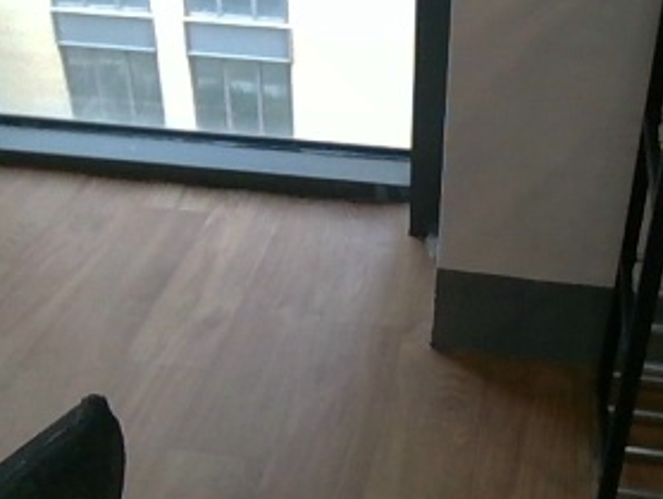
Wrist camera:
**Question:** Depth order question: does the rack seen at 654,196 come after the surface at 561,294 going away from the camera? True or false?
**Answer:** false

